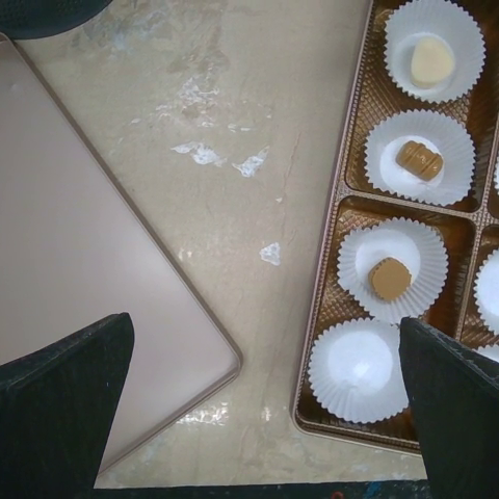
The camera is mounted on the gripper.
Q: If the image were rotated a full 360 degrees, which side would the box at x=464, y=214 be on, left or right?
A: Right
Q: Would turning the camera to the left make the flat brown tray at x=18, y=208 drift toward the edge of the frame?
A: No
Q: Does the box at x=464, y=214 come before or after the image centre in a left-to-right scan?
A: After
